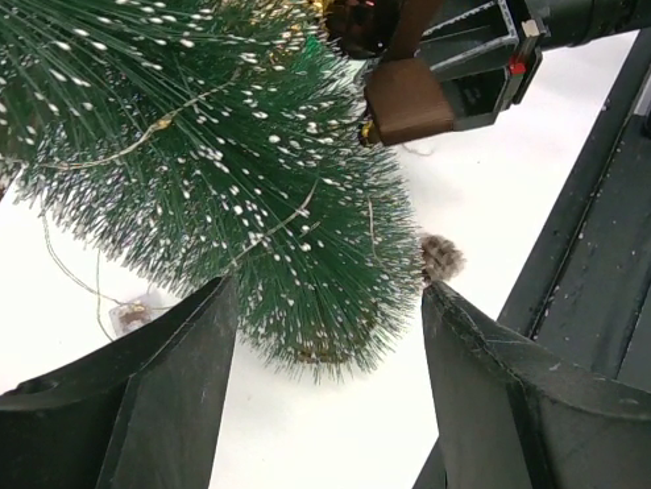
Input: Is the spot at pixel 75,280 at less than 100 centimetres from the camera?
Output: yep
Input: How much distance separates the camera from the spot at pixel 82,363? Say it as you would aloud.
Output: nine centimetres
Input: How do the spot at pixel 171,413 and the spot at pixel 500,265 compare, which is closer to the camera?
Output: the spot at pixel 171,413
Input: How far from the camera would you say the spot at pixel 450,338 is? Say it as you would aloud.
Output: eleven centimetres
